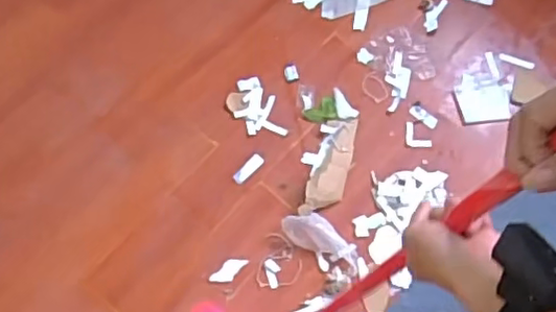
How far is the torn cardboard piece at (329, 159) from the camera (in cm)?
147.2
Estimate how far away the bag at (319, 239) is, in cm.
141.6
